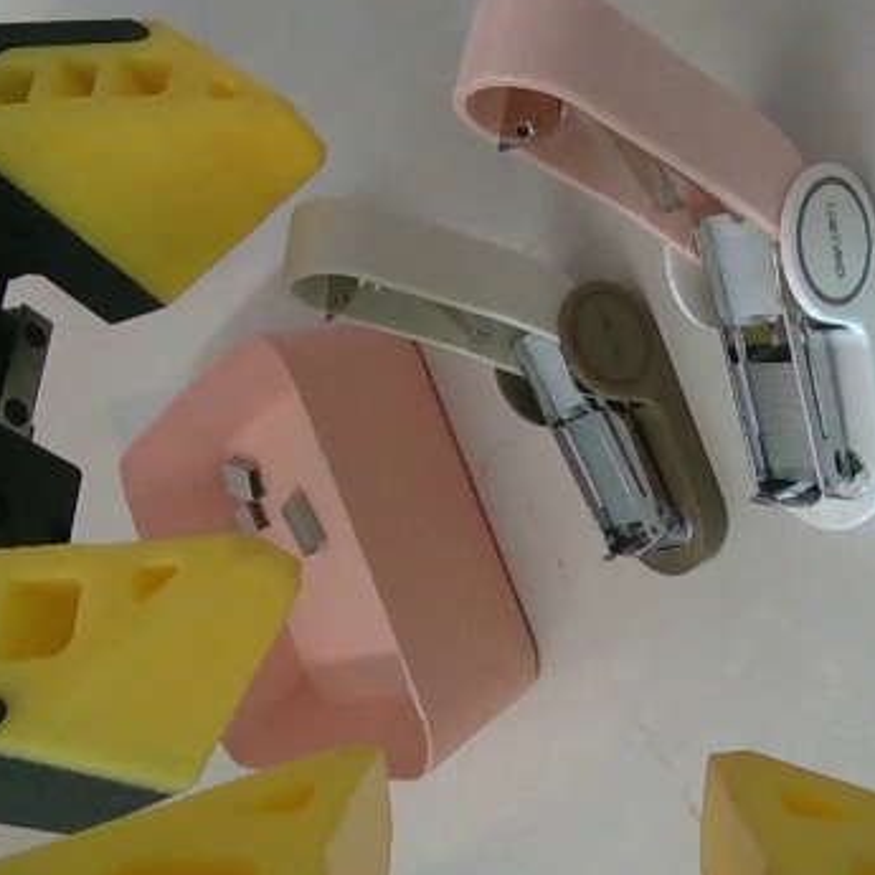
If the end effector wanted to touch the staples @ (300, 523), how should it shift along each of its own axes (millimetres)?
left: 88 mm; down: 119 mm; forward: 240 mm
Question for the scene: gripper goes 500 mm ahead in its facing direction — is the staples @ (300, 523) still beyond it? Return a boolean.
false
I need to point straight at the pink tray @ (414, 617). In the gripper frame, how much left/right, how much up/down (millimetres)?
left: 33 mm; down: 84 mm
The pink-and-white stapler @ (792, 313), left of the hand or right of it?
right
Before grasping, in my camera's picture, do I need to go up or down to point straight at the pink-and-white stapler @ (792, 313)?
up
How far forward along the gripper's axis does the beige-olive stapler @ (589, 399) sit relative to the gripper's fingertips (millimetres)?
approx. 120 mm
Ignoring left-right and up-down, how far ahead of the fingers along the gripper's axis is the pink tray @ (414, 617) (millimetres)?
approx. 138 mm
